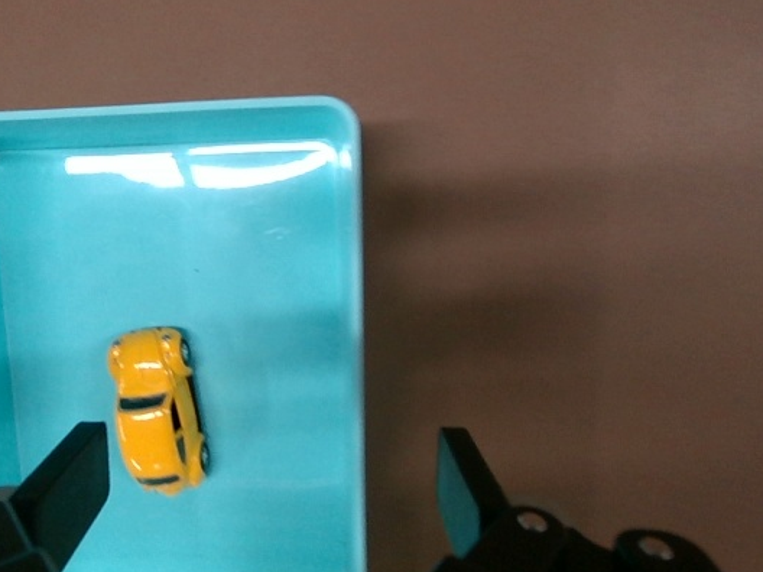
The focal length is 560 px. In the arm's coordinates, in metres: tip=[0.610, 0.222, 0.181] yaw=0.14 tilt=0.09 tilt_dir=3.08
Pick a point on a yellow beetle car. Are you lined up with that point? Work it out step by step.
Yellow beetle car: pixel (162, 439)
Where the gripper would land: (318, 325)
Offset right in the picture ≈ -0.089 m
Offset up in the picture ≈ -0.060 m
Picture right, in the arm's axes = (cos(yaw), sin(yaw)) = (cos(0.14), sin(0.14)) = (0.990, 0.140)
Picture up, in the arm's axes = (-sin(yaw), cos(yaw)) = (-0.140, 0.990)
Move = offset right * picture right + offset up * picture up = -0.089 * (0.990, 0.140) + (-0.060) * (-0.140, 0.990) = (-0.080, -0.072) m
Target = tip + move = (0.610, 0.222) + (-0.080, -0.072) = (0.530, 0.150) m
Distance to move = sqrt((-0.080)^2 + (-0.072)^2) = 0.108 m
Lined up (within 0.02 m)? 0.108 >= 0.02, so no
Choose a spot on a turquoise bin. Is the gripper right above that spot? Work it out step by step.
Turquoise bin: pixel (13, 237)
Where the gripper would land: (318, 325)
Offset right in the picture ≈ -0.196 m
Offset up in the picture ≈ 0.058 m
Picture right, in the arm's axes = (cos(yaw), sin(yaw)) = (cos(0.14), sin(0.14)) = (0.990, 0.140)
Picture up, in the arm's axes = (-sin(yaw), cos(yaw)) = (-0.140, 0.990)
Move = offset right * picture right + offset up * picture up = -0.196 * (0.990, 0.140) + 0.058 * (-0.140, 0.990) = (-0.202, 0.030) m
Target = tip + move = (0.610, 0.222) + (-0.202, 0.030) = (0.408, 0.252) m
Distance to move = sqrt((-0.202)^2 + 0.030^2) = 0.204 m
Lined up (within 0.02 m)? 0.204 >= 0.02, so no
